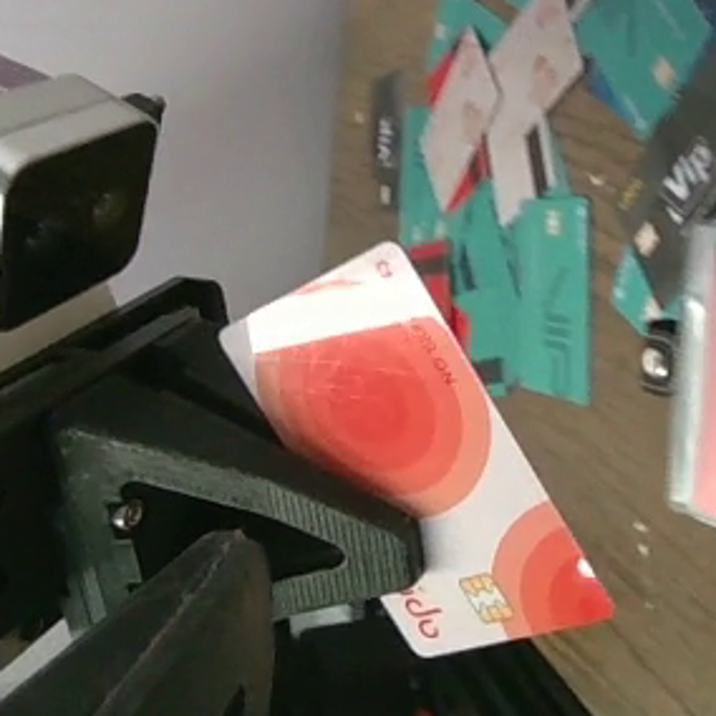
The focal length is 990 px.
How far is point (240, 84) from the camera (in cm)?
73.9
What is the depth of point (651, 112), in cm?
36.7
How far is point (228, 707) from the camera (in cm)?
8.7
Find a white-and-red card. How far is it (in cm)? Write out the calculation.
Position in the image: (354, 366)
Opposite edges: (305, 286), (514, 637)
Apparent span = √((514 - 305)² + (637 - 286)²) = 409 px
True span ≈ 8.3 cm
Distance from the camera = focal length × true span / apparent span = 990 × 8.3 / 409 = 20.1 cm
